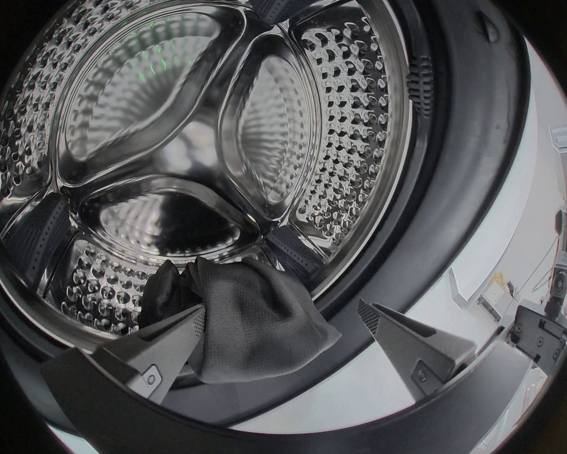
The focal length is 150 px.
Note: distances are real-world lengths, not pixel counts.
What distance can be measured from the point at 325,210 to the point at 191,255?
31.6 cm

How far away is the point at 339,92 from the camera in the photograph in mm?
206

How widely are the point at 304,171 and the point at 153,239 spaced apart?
365 millimetres

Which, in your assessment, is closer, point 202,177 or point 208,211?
point 202,177

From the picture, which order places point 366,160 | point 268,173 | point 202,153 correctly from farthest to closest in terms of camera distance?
point 268,173 > point 366,160 > point 202,153

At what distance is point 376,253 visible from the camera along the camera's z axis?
13.5 cm

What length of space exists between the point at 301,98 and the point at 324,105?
5.1cm

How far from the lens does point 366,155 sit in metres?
0.228

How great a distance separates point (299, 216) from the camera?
0.368 meters

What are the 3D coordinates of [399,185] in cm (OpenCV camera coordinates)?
(10.3, -3.7, 11.3)

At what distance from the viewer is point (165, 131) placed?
0.149m

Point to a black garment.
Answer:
(254, 318)

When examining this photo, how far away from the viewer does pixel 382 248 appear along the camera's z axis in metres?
0.131

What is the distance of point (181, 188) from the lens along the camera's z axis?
21.2cm

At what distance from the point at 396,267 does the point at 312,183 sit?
27.4cm

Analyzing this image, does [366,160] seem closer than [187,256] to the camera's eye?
Yes

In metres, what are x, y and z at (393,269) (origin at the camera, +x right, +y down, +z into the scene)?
(0.100, 0.039, 0.117)

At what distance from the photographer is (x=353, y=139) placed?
0.239m
